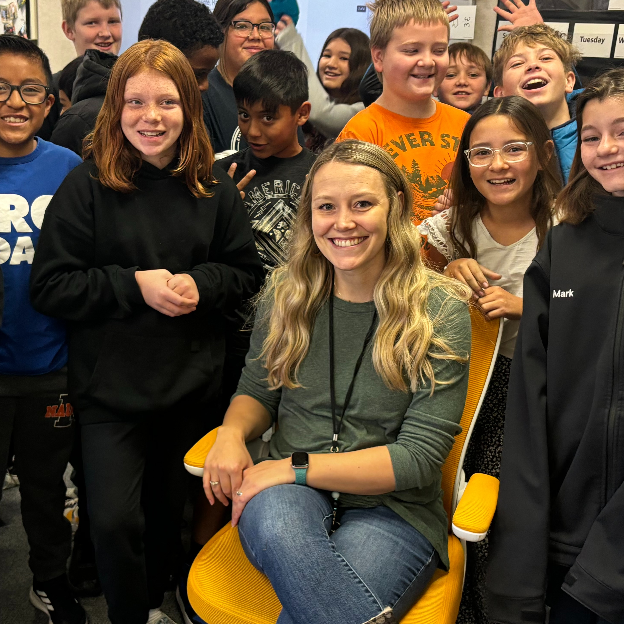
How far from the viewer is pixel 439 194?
6.93ft

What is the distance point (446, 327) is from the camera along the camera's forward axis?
5.06 ft

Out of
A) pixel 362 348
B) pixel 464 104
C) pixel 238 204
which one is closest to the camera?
pixel 362 348

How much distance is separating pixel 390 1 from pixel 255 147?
677 mm

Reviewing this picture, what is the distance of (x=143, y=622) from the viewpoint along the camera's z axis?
5.88 ft

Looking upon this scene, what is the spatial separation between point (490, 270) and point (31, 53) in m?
1.36

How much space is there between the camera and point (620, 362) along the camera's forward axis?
1.33 metres

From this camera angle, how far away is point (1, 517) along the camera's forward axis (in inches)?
101

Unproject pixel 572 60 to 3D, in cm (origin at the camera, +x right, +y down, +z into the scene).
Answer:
(94, -91, 244)

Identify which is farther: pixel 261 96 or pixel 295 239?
pixel 261 96

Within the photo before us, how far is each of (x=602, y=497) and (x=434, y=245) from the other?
80 cm

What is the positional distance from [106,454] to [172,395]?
22 centimetres

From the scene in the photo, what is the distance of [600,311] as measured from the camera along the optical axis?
137 centimetres

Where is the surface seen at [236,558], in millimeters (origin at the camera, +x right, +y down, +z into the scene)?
(-172, 563, 1560)

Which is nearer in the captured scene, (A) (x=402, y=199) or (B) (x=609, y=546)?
(B) (x=609, y=546)

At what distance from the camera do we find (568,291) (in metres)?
1.41

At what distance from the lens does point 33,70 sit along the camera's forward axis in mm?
1821

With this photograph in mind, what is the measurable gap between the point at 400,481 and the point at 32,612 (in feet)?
4.36

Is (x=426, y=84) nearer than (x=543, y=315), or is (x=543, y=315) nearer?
(x=543, y=315)

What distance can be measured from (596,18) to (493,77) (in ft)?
2.94

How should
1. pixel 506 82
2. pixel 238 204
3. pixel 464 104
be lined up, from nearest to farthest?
pixel 238 204, pixel 506 82, pixel 464 104

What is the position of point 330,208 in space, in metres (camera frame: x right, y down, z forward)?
(0.04, -0.24, 1.58)

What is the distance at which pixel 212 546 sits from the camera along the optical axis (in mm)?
1602
